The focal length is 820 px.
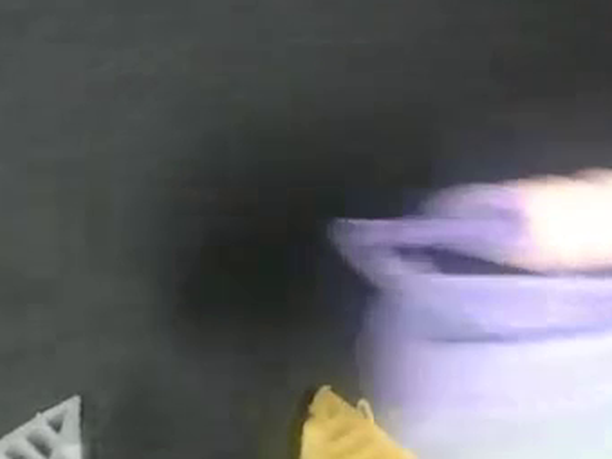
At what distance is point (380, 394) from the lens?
155 mm

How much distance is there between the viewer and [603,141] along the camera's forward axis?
144 millimetres

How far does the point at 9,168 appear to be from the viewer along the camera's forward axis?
0.129 m

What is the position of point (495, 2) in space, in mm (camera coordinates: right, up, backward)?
(28, 33, -132)

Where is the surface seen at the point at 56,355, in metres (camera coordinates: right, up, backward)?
(-0.045, -0.023, -0.144)

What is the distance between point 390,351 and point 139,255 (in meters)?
0.049

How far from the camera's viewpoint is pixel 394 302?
149 millimetres

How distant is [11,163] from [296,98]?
47 mm

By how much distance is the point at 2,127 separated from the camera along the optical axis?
0.126m

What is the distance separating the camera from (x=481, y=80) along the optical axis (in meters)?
0.136

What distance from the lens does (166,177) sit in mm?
134

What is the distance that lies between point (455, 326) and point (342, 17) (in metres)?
0.057

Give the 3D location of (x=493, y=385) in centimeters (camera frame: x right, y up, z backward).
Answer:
(3.4, -2.9, -15.5)

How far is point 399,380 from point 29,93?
0.271 feet

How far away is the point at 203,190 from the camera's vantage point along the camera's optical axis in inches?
5.37

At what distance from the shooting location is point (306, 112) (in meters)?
0.134

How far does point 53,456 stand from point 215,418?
2.04 inches

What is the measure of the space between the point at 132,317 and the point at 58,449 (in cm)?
3.9
